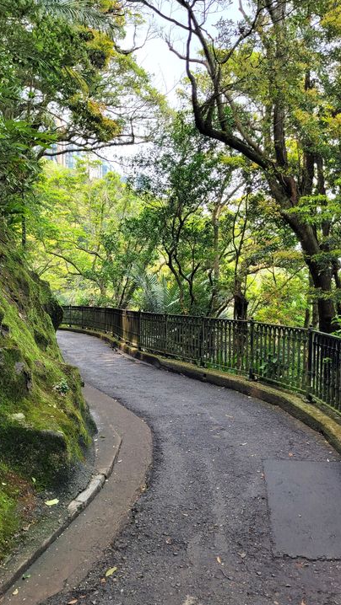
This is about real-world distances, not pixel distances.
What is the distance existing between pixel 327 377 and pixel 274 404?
1.52 m

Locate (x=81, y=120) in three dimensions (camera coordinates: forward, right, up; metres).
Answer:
(13.55, -2.98, 6.09)

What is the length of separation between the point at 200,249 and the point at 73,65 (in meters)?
6.67

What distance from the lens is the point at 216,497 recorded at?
3.81 meters

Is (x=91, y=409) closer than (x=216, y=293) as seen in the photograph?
Yes

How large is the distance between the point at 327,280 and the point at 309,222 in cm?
288

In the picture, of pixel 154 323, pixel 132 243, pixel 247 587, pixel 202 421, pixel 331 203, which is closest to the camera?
pixel 247 587

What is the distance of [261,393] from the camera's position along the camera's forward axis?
23.9 feet

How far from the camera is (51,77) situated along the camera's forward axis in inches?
376

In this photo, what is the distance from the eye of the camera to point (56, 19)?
310 inches

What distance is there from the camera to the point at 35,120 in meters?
12.0

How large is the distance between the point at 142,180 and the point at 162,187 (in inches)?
30.0

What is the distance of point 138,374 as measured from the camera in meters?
9.89

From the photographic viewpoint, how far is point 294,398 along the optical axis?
6.55m

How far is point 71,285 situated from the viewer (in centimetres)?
3305

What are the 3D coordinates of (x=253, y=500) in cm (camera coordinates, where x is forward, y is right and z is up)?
(372, 75, -180)

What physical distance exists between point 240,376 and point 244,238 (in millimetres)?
7877

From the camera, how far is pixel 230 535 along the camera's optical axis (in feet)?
10.5

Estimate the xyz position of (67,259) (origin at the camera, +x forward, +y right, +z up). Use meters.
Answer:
(25.20, -6.33, 2.69)

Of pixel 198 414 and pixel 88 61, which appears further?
pixel 88 61

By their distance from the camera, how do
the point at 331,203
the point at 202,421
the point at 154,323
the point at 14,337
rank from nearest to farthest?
the point at 14,337, the point at 202,421, the point at 331,203, the point at 154,323

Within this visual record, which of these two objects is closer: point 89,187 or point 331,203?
point 331,203

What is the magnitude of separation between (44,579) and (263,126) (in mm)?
11801
